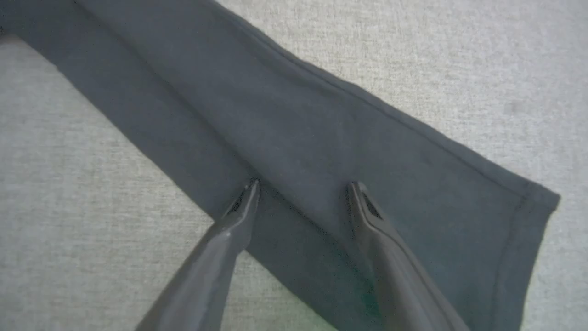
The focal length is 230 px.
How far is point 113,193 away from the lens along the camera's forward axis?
4.00 inches

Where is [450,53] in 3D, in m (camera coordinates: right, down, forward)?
(0.093, -0.064, 0.130)

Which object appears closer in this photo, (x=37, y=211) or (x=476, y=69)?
(x=37, y=211)

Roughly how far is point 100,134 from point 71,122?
0.052 feet

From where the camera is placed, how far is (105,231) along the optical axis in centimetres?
9.8

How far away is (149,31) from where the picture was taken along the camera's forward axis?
0.11m

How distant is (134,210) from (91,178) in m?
0.03

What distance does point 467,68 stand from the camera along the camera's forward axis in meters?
0.13

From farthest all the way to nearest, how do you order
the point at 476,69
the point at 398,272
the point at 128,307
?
1. the point at 476,69
2. the point at 128,307
3. the point at 398,272

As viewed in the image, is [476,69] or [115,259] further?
[476,69]

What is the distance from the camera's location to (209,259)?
66 mm

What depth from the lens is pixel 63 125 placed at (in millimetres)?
103

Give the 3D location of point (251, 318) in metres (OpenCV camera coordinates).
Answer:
(-0.018, 0.069, 0.099)

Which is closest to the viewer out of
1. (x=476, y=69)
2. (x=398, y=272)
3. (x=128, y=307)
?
(x=398, y=272)

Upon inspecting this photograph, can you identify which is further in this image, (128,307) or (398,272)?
(128,307)

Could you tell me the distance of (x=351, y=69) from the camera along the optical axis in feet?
0.38

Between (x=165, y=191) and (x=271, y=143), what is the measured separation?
0.172 ft

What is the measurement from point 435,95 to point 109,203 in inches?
6.66

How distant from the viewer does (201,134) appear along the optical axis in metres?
0.11

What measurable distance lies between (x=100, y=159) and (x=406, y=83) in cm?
15.5

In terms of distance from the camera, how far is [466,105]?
0.395ft

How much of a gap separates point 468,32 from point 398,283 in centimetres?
15.4

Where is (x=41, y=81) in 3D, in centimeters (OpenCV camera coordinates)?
(-12.5, -4.0, 10.6)
